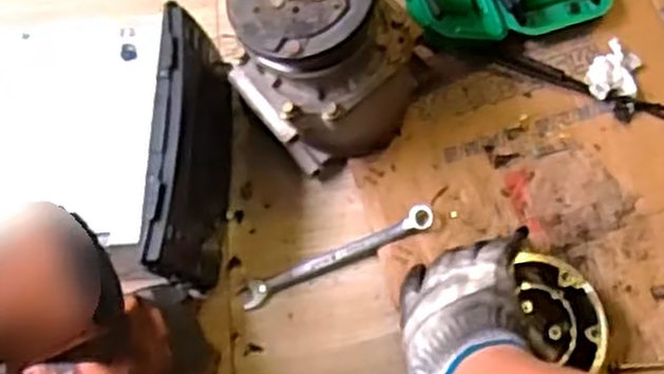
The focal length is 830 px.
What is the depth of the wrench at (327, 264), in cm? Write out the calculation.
Opposite edges: (245, 299), (433, 212)
Physical size across the view ≈ 17.4 cm
Size in the image = sqrt((433 - 245)^2 + (299 - 212)^2) = 207 px
Distance from the camera = focal length * physical size / size in the image = 830 * 17.4 / 207 = 69.8 cm
